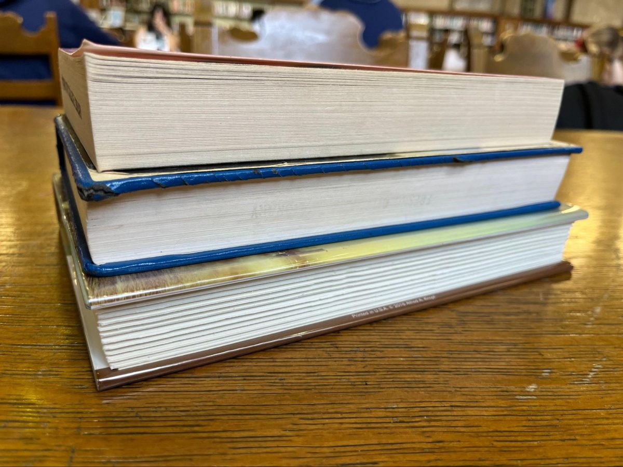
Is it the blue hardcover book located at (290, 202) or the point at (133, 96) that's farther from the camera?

The blue hardcover book located at (290, 202) is further away.

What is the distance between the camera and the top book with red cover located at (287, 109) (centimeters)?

About 26.6 cm.

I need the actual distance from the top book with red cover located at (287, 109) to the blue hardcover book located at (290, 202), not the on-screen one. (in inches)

It comes to 1.7 in.

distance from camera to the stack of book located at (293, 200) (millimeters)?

Roughly 282 mm.

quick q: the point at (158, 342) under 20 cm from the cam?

no

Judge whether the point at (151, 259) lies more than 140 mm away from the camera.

yes

